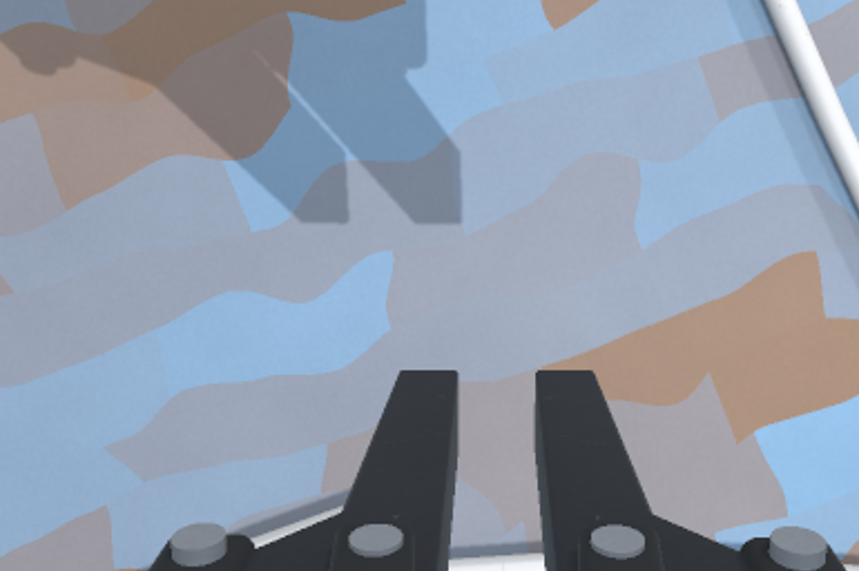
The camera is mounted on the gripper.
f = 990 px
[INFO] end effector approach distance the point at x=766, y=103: 4.4 cm
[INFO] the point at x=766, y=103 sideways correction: 4.5 cm to the right
